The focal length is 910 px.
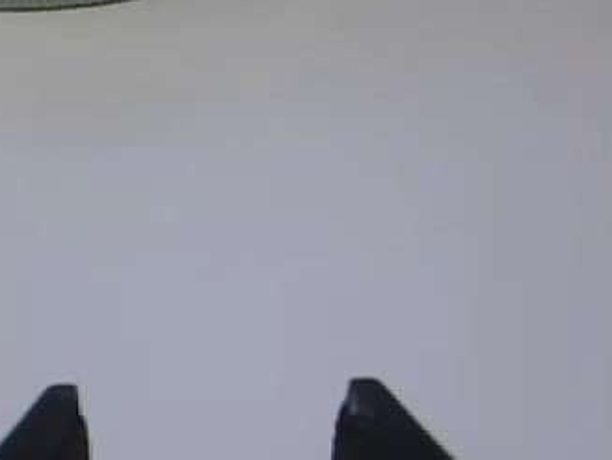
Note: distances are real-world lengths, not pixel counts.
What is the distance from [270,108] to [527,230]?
0.134 metres

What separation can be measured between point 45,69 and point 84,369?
17.9 centimetres

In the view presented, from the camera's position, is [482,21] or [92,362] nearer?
[92,362]

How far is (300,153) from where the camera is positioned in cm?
43.4

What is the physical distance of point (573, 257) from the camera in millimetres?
403

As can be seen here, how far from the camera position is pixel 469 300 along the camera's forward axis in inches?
15.27

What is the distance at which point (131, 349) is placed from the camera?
0.368 metres

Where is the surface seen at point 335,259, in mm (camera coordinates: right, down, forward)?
(13, 13, 398)

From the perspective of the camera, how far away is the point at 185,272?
0.391 meters

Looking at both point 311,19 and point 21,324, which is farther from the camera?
point 311,19

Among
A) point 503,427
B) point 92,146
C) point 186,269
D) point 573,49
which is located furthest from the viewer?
point 573,49

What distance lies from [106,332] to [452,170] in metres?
0.175

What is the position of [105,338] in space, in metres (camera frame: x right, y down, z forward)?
(-0.083, 0.045, 0.370)

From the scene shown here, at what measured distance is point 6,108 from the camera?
1.461 feet

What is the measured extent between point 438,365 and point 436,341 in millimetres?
11

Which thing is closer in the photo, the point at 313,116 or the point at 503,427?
the point at 503,427

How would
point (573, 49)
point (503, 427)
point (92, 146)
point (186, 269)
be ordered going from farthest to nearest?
point (573, 49) > point (92, 146) > point (186, 269) > point (503, 427)

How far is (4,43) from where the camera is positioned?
0.474 metres

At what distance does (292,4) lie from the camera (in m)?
0.498

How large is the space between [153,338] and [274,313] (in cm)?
5.1

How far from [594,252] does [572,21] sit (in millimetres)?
148

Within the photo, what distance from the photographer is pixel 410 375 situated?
36.6 cm

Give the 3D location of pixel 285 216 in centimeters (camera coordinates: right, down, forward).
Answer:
(-0.9, -0.6, 41.1)
